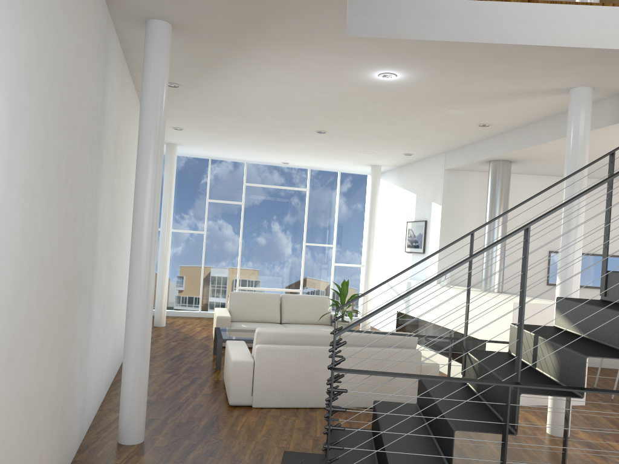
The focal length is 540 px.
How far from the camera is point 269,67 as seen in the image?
12.2 ft

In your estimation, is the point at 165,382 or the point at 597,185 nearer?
the point at 597,185

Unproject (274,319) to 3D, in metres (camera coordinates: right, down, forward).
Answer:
(-0.43, 0.89, 6.52)

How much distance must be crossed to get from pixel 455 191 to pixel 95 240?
4.49m

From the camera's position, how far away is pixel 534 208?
6.30 m

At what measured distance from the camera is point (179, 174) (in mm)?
8049

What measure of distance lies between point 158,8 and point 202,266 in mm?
5543

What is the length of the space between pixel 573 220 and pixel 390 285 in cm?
342

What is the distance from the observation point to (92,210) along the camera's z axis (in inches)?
112

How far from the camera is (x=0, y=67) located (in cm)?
138

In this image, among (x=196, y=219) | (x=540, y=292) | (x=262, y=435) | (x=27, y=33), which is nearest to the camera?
(x=27, y=33)

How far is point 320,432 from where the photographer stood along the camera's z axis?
11.3ft

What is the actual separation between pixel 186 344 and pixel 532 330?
414 cm

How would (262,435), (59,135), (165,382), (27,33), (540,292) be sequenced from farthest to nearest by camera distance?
1. (540,292)
2. (165,382)
3. (262,435)
4. (59,135)
5. (27,33)

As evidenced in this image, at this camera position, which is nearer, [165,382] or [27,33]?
[27,33]

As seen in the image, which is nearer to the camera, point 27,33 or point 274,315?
point 27,33

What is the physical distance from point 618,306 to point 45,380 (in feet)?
8.54

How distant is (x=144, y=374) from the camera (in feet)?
10.0

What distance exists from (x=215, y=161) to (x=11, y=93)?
678cm

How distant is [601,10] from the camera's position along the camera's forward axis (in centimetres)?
300

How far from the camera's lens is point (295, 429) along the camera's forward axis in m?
3.46

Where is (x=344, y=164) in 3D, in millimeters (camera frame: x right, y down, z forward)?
(502, -1185, 7742)

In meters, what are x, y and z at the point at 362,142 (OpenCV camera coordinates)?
(0.61, -1.18, 6.11)
